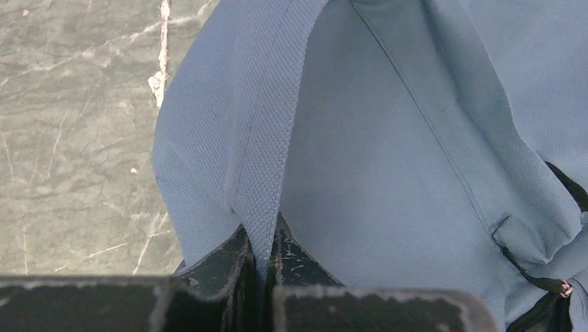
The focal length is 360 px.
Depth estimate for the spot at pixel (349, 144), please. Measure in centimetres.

23.8 cm

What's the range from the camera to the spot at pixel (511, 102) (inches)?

9.3 in

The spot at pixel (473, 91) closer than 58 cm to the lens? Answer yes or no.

Yes

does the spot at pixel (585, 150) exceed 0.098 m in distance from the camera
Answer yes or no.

Yes

